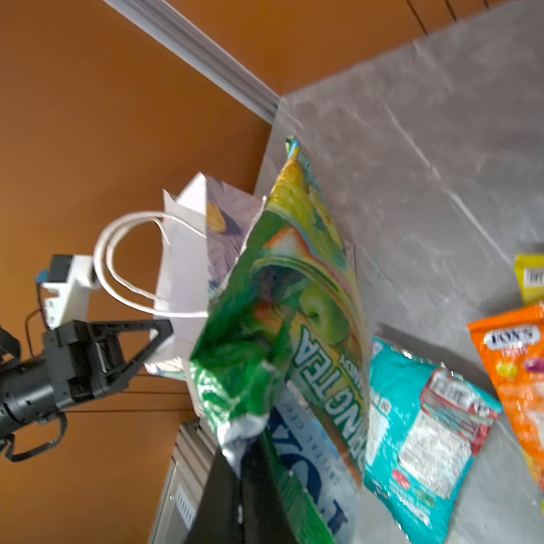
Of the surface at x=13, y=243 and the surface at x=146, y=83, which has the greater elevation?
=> surface at x=13, y=243
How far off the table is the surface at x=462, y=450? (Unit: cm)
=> 2.5
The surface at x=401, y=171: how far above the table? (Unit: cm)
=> 0.0
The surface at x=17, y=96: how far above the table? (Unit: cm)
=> 45.1
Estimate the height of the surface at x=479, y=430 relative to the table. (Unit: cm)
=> 2.2
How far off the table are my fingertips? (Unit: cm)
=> 32.9
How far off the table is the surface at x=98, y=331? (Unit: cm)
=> 31.4
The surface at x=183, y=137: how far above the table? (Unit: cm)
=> 18.2
